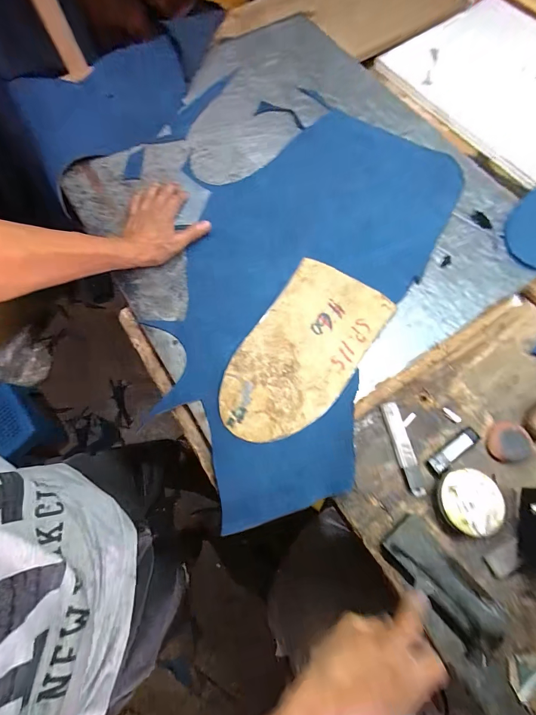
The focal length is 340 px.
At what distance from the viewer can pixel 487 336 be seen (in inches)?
19.70

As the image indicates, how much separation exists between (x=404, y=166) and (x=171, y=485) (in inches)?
46.45

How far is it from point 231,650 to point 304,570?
335 mm

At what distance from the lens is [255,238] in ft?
1.766

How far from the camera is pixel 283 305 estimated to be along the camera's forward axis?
0.484m

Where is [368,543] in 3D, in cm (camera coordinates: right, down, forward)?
(12.4, 22.9, 41.4)

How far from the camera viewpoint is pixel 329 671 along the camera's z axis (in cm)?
31.0

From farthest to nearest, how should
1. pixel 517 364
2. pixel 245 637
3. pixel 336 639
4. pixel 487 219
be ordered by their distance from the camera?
pixel 245 637, pixel 487 219, pixel 517 364, pixel 336 639

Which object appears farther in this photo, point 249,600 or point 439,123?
point 249,600

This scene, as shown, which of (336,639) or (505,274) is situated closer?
(336,639)

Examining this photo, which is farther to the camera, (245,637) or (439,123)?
(245,637)

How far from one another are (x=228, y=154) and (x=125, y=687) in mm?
794

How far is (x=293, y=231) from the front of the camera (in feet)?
1.807

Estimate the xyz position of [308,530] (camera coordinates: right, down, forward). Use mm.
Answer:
(138, 595, 1154)

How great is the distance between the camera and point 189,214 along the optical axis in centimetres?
54.0

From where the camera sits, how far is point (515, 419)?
18.02 inches

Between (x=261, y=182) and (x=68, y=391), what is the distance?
1.232 m

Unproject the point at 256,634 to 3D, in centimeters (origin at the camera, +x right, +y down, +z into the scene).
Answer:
(-3.8, 89.7, 109.2)

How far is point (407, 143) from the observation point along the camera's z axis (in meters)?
0.604

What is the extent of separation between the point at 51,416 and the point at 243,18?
140.0 centimetres

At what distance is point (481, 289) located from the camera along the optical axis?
502 mm

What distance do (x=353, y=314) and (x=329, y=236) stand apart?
5.99 inches

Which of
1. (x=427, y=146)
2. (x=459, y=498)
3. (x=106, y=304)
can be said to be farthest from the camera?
(x=106, y=304)
